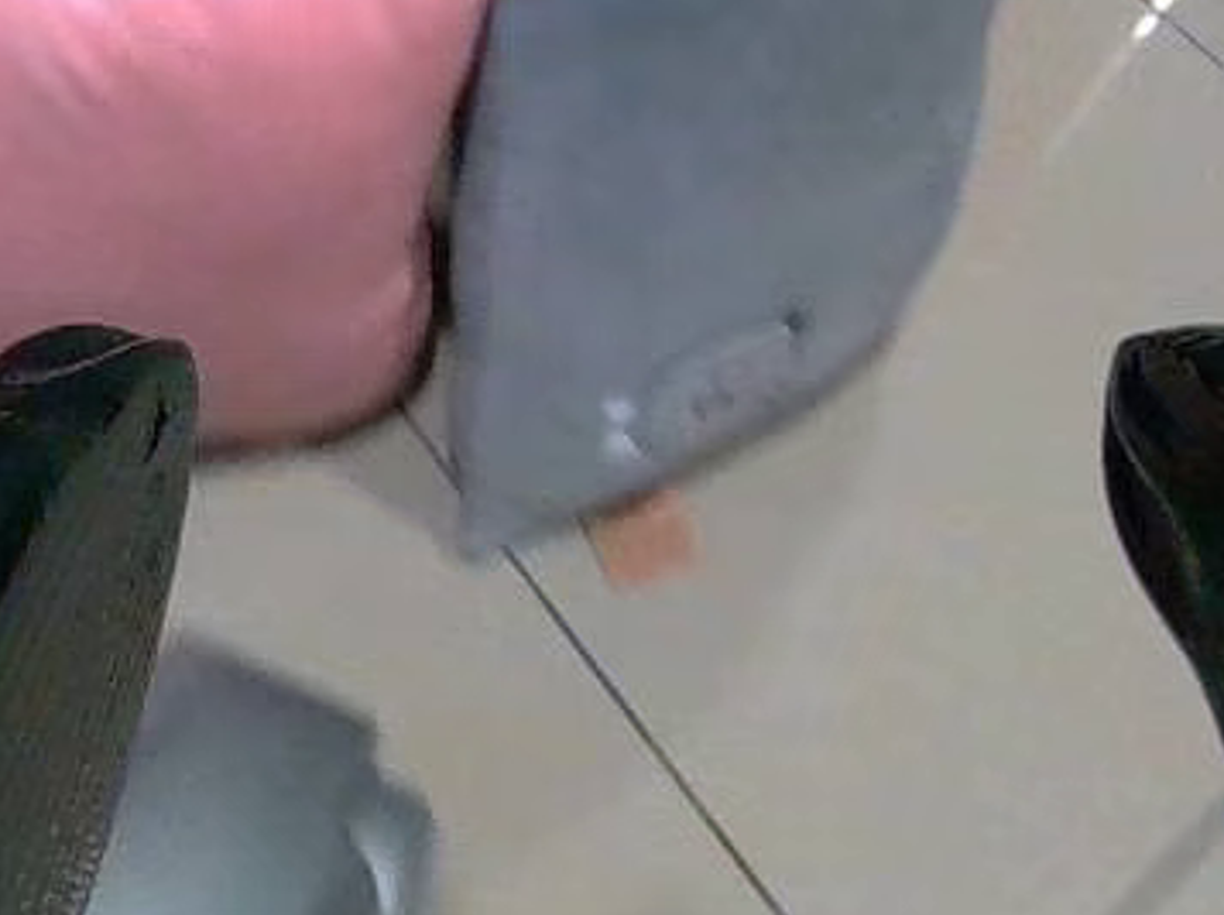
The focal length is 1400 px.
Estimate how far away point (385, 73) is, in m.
0.446
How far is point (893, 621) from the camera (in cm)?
60.7
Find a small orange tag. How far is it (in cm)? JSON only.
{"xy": [646, 546], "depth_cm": 59.6}
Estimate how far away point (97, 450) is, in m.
0.079
